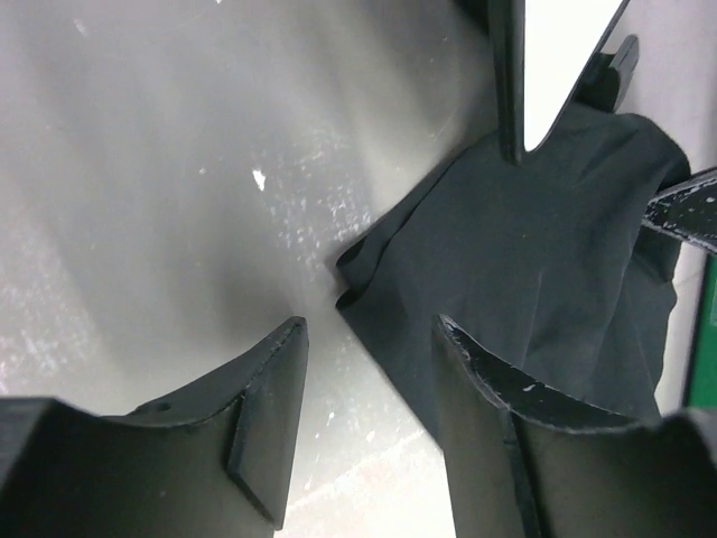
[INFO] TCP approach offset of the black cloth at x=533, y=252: 47 mm
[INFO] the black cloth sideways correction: 72 mm to the right
